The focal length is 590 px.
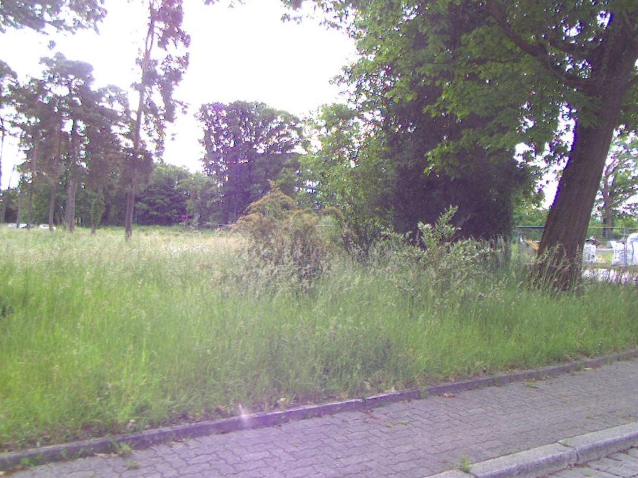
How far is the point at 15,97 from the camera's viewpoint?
6056 centimetres

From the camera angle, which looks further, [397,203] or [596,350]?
[397,203]

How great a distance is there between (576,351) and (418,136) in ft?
33.8

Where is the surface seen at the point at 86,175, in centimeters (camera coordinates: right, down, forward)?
(-2466, -651, 5985)

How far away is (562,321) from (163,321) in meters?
5.11

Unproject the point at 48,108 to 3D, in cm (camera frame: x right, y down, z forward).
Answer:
(-2782, -1299, 5744)

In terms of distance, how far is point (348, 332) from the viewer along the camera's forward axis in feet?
20.5

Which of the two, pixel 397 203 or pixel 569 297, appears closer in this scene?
pixel 569 297

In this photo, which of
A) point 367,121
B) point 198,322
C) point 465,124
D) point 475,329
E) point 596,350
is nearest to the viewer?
point 198,322

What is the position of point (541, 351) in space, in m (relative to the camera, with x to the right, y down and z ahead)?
(2.45, 1.22, 6.99)

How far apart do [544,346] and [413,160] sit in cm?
983

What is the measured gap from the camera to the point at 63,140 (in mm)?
66604

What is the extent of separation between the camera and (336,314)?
6.64m

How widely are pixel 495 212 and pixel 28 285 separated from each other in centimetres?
1230

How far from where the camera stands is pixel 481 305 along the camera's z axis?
8435mm

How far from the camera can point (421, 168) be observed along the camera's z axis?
17.4m

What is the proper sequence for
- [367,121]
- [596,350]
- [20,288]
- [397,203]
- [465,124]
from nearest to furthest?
[596,350] → [20,288] → [465,124] → [397,203] → [367,121]

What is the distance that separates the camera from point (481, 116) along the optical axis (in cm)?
1504

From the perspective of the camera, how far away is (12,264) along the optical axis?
9551mm

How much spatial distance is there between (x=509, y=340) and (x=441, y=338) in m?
0.90

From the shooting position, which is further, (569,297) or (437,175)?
(437,175)

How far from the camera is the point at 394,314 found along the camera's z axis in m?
6.99

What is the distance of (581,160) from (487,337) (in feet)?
20.2
